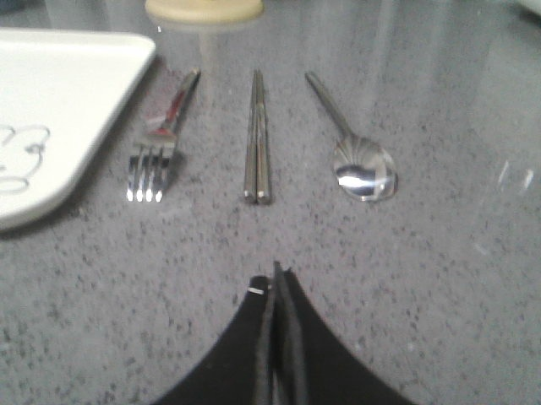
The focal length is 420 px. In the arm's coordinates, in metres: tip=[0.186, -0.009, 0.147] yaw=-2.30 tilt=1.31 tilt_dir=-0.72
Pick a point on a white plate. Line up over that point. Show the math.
White plate: at (68, 82)
Spot straight below the gripper: (280, 387)
Error right in the picture ≈ -0.162 m
Error up in the picture ≈ 0.244 m
Picture right, in the arm's axes = (cos(yaw), sin(yaw)) = (cos(-2.30), sin(-2.30)) = (-0.666, -0.746)
Picture up, in the arm's axes = (-sin(yaw), cos(yaw)) = (0.746, -0.666)
Move = error right × picture right + error up × picture up = -0.162 × (-0.666, -0.746) + 0.244 × (0.746, -0.666) = (0.290, -0.042) m
New position = tip + move = (0.186, -0.009) + (0.290, -0.042) = (0.476, -0.051) m
Length of the move = √(0.290² + (-0.042)²) = 0.293 m
Already lined up (within 0.02 m)? 0.293 ≥ 0.02, so no
